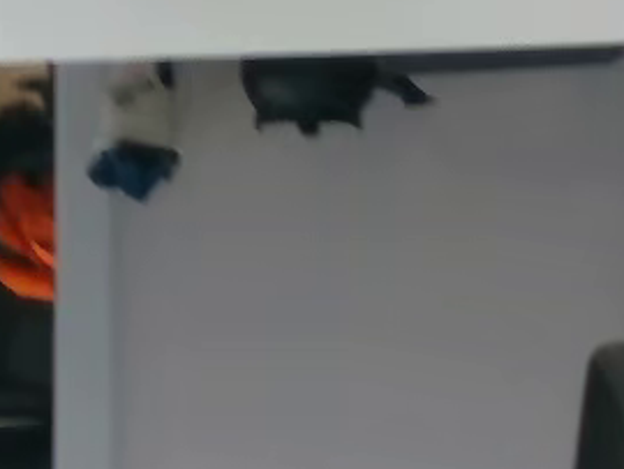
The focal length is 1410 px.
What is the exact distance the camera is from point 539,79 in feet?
5.036

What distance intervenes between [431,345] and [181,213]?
0.317 meters

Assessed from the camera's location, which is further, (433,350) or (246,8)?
(433,350)

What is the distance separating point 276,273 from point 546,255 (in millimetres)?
295

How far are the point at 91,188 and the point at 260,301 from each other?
23.9 centimetres

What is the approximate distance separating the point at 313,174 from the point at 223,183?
0.105 m

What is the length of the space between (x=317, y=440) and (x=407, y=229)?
25.1 centimetres

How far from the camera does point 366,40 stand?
2.155ft

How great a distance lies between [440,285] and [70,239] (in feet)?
1.419

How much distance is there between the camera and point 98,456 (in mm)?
1630

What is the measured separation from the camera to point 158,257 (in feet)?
5.318

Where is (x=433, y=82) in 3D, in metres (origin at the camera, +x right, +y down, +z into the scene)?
(0.133, -0.168, 1.560)

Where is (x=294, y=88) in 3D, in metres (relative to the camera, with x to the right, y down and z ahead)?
(-0.017, -0.150, 1.451)

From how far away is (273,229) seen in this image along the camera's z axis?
1.592m

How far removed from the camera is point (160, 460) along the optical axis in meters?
1.614

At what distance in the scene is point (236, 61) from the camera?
160.7 cm

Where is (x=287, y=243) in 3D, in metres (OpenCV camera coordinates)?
(-0.027, 0.010, 1.589)

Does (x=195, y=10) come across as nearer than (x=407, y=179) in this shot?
Yes

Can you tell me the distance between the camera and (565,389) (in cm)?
152.7

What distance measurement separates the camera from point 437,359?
155.4 cm
